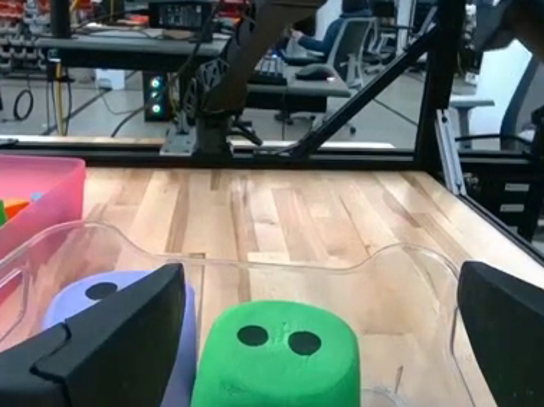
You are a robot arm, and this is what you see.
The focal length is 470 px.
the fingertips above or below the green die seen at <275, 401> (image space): above
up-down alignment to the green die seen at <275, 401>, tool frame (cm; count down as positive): +9.7
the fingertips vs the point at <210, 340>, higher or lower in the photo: higher
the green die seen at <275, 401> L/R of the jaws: left
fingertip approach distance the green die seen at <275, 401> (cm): 6.5
